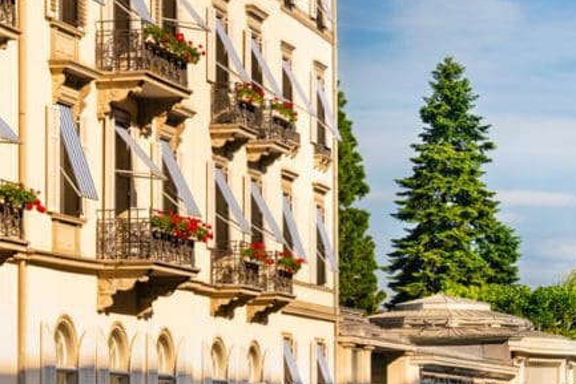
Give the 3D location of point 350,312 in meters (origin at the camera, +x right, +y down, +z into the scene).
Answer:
(2.02, 3.90, 75.52)

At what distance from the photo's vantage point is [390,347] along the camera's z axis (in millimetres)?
70849

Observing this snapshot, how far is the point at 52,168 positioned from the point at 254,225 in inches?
579

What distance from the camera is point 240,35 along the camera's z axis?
2160 inches

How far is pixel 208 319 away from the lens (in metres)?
51.2

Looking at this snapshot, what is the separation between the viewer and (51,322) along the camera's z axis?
41.1 metres

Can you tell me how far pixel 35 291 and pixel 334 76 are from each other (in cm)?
2535

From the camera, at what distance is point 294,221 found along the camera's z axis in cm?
5809

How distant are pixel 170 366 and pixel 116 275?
5281mm

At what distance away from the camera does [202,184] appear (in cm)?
5120

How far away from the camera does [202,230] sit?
4618 cm

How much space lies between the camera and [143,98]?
1819 inches

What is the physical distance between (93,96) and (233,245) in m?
9.85

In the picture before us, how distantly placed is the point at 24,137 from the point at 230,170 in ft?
45.3

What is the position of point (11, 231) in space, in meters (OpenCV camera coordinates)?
(-4.40, 0.63, 37.09)

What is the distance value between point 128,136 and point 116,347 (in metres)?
4.11

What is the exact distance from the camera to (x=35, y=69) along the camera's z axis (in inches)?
1607

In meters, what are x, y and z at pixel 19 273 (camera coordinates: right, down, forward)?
(-4.56, 1.38, 39.54)
